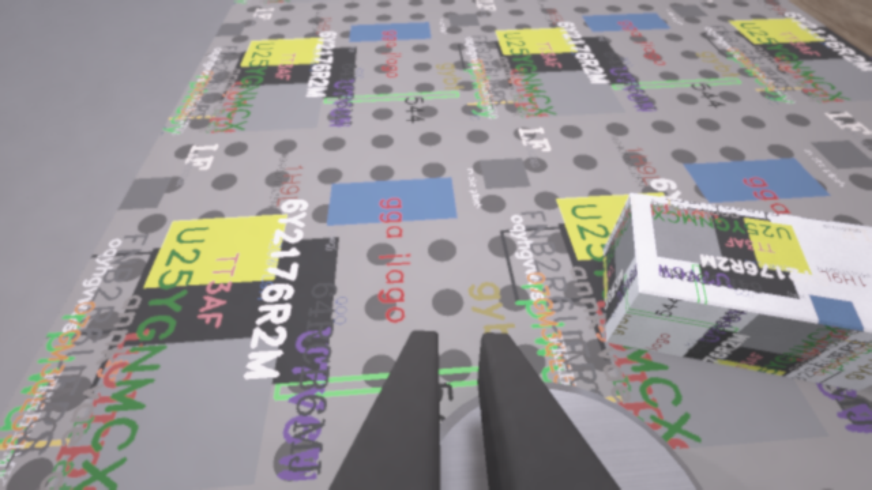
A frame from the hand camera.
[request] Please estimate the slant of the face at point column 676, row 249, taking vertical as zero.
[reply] 90 deg.
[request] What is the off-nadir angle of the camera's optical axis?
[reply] 39 deg.
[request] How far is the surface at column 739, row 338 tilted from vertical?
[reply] 0 deg.
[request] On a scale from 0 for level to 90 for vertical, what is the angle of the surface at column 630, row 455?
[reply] 0 deg.
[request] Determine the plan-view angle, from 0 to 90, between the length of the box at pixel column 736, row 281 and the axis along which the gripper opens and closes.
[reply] 12 deg.
